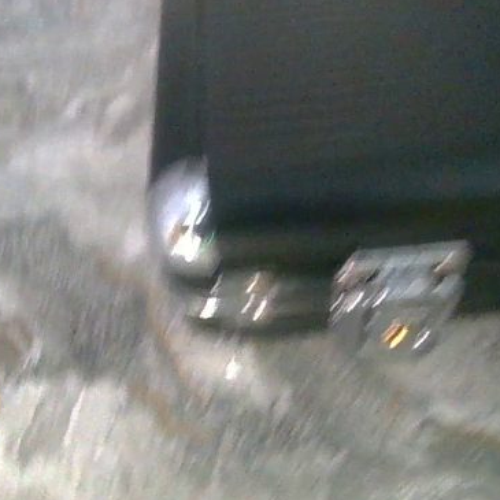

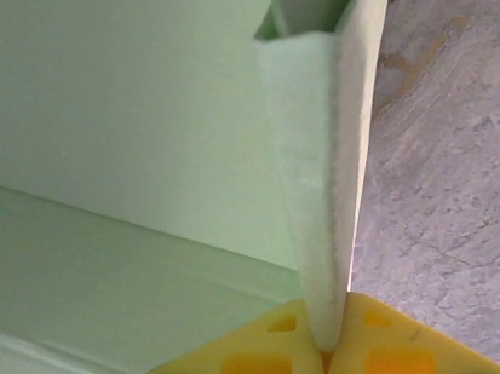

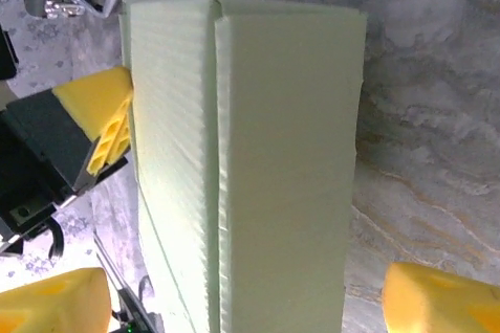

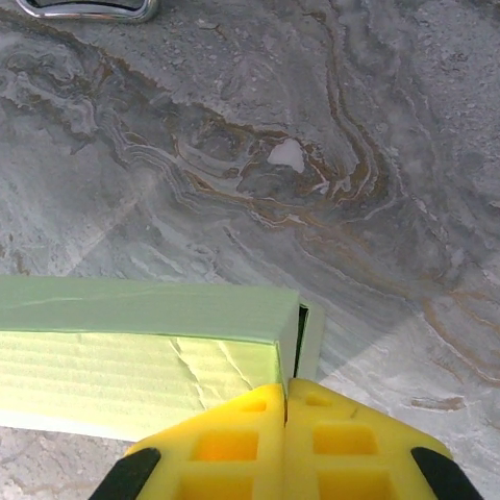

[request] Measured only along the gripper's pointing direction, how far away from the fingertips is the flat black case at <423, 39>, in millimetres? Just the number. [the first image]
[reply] 66
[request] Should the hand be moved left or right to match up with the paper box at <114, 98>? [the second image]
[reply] left
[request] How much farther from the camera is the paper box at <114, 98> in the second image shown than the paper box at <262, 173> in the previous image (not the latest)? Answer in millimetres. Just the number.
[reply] 34
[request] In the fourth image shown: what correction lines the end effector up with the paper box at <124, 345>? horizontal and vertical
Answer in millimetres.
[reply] left by 37, then up by 12
